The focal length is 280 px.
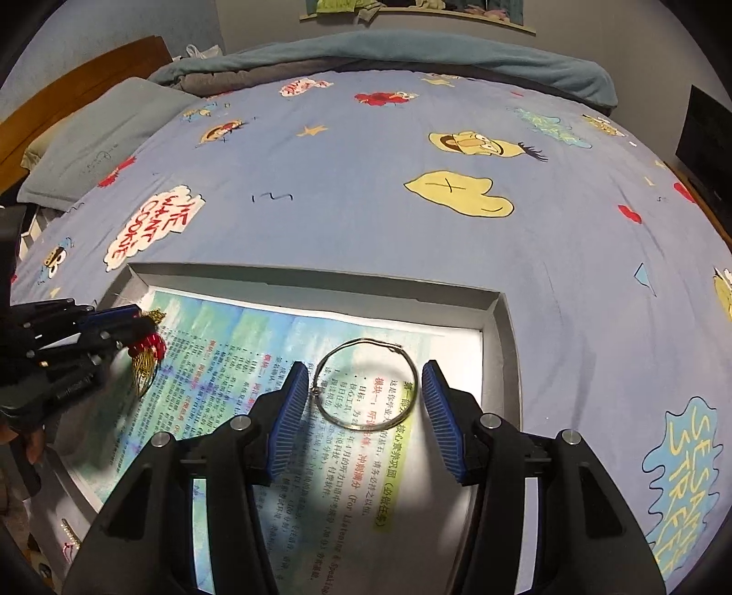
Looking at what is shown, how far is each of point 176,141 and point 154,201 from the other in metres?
0.311

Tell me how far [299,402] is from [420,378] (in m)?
0.065

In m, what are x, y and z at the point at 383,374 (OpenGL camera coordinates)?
(0.011, -0.038, -0.142)

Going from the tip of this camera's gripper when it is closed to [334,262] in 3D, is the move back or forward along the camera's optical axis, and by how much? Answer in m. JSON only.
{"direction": "forward", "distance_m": 0.068}

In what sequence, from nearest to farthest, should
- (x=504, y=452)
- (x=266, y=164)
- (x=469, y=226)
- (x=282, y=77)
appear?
1. (x=504, y=452)
2. (x=469, y=226)
3. (x=266, y=164)
4. (x=282, y=77)

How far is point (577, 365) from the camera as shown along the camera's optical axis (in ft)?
0.416

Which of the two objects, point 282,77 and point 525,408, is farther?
point 282,77

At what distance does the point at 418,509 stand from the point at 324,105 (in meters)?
0.602

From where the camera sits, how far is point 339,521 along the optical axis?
0.099m

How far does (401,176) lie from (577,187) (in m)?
0.211

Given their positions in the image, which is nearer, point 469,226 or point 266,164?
point 469,226

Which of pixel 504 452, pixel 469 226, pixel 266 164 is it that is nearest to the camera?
pixel 504 452

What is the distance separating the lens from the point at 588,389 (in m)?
0.117

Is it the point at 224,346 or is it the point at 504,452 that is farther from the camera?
the point at 224,346

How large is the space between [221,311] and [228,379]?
0.054 metres

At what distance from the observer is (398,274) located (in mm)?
185

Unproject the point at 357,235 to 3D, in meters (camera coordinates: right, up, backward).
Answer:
(-0.004, 0.049, -0.211)

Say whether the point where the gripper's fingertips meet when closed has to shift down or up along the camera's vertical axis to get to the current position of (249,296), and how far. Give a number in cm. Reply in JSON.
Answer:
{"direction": "up", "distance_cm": 3.9}

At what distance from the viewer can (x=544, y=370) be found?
0.425 ft

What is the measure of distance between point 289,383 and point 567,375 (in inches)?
5.79

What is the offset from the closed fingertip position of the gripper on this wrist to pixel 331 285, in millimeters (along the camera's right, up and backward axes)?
(-18, 44, -24)

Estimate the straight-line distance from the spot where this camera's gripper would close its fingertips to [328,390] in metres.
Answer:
0.024

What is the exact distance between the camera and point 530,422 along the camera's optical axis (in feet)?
0.377

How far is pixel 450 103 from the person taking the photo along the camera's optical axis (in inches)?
16.62

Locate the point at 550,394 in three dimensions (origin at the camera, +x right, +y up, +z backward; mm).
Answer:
(101, -51, -121)

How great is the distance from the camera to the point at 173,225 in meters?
0.263

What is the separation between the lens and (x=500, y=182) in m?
0.241
